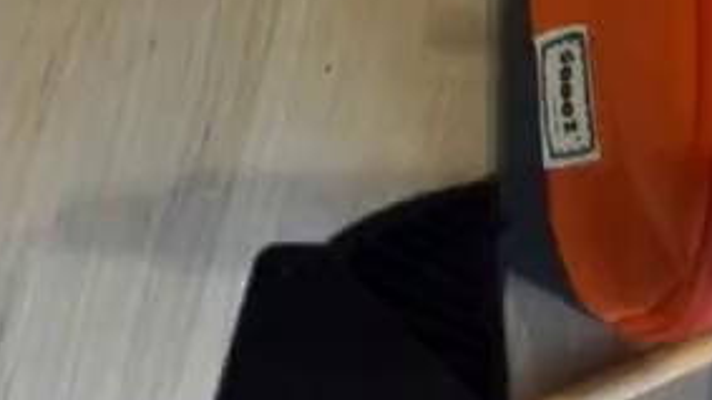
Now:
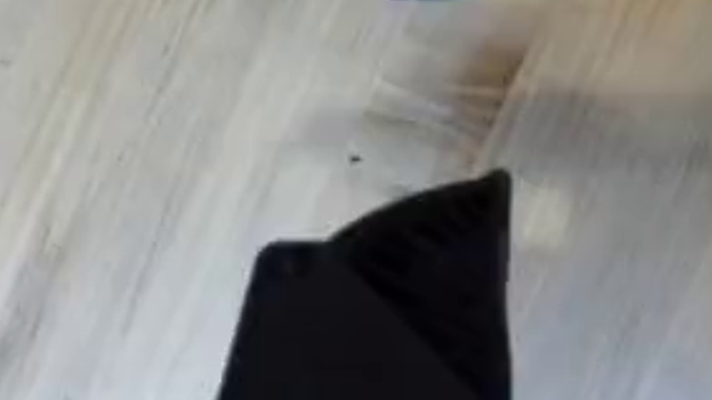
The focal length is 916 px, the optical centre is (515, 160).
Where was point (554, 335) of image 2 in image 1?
out of view
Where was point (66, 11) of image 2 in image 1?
out of view
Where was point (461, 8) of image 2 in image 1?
out of view
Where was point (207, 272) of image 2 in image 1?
out of view
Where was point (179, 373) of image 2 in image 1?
out of view
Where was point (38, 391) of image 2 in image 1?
out of view
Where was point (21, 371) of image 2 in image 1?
out of view
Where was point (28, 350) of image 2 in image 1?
out of view
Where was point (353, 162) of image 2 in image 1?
out of view
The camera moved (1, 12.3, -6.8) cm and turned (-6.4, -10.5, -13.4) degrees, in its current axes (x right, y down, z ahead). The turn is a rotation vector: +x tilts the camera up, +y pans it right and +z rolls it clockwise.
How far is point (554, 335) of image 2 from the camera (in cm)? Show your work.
Match in image 1: out of view, so can't triangulate
Depth by eye ≈ 33.8 cm
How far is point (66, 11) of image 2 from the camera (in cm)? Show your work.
Match in image 1: out of view, so can't triangulate
Depth by eye ≈ 34.9 cm
